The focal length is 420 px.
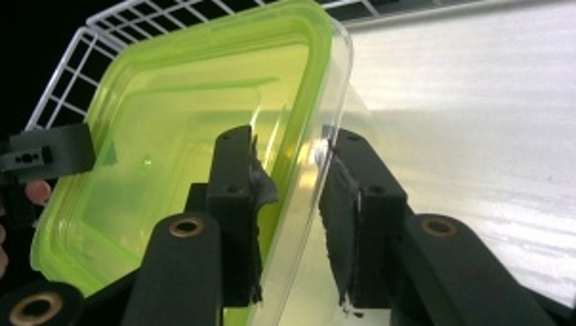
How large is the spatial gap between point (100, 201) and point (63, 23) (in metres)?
1.00

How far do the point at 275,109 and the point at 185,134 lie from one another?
5.4 cm

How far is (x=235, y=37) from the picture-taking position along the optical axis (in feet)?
0.53

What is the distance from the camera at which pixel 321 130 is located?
9.8 cm

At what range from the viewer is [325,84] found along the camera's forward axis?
0.10 m

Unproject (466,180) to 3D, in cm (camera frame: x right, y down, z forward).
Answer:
(5.1, 0.5, 12.4)

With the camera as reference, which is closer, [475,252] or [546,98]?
[475,252]

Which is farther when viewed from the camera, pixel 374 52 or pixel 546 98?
pixel 374 52

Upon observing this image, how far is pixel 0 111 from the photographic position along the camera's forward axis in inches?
36.64

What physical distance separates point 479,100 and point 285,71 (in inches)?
2.40

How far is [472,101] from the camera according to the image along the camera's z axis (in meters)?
0.13

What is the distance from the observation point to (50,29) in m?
0.96

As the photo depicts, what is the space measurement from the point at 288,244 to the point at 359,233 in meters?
0.02

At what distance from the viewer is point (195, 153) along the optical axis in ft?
0.54

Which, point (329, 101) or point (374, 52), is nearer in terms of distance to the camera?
point (329, 101)

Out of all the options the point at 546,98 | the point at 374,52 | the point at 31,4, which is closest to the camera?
the point at 546,98

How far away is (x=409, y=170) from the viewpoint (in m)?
0.14

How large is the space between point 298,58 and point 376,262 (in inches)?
3.12

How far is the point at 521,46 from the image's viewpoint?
12.8 centimetres

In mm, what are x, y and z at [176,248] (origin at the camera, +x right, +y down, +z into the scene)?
(-17, 13, 62)

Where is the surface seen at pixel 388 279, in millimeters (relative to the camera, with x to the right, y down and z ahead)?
(18, 21, 77)

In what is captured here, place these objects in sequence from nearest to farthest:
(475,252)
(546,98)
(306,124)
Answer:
(475,252) < (306,124) < (546,98)
